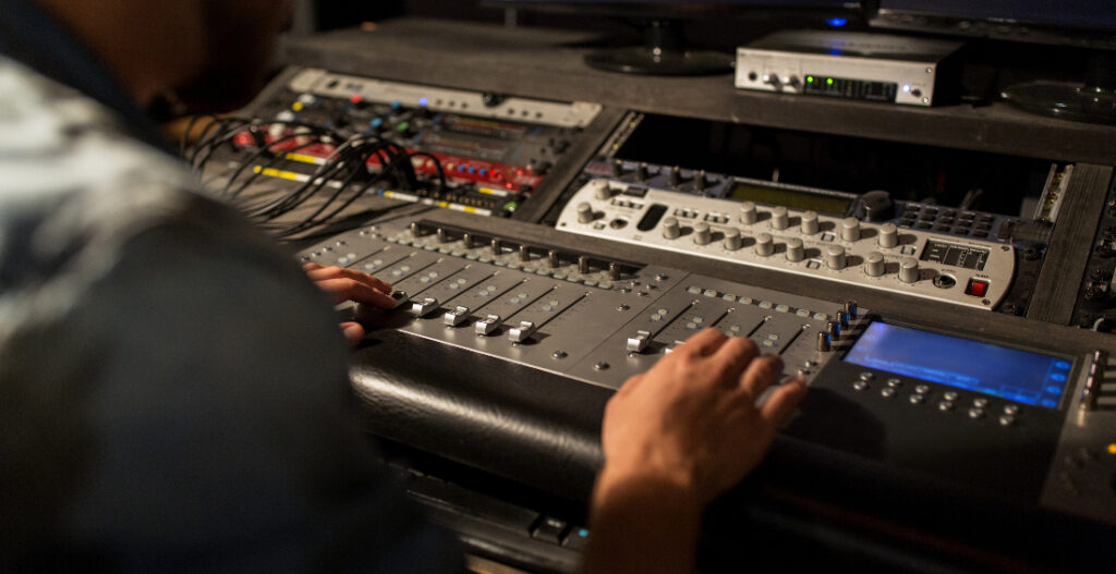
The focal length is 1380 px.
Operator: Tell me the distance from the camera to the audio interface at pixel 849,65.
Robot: 142 cm.
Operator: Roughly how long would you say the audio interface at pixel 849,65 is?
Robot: 23 cm.
